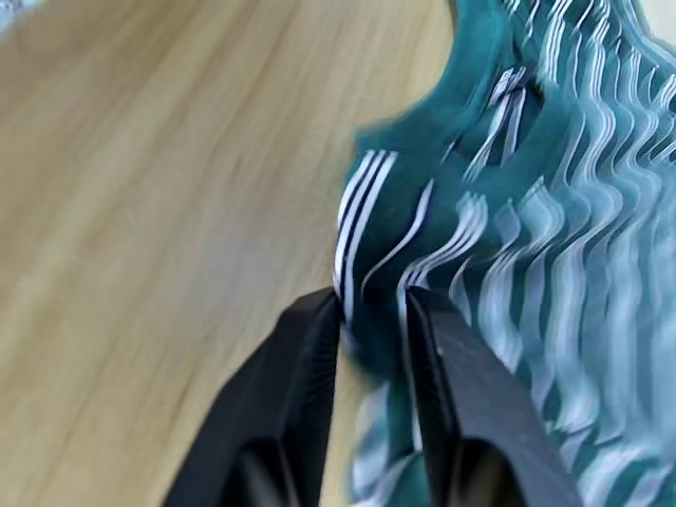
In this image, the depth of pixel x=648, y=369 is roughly 14.0 cm.
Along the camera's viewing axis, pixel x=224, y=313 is 11.3 cm out.
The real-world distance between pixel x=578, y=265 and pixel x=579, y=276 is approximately 0.5 cm.
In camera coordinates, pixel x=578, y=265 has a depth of 14.3 cm.
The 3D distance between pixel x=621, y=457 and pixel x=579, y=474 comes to 2.4 cm.
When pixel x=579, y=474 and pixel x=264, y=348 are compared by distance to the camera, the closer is pixel x=264, y=348.
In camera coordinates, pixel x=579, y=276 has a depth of 14.2 cm.
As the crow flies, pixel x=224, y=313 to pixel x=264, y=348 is 5.0 cm.
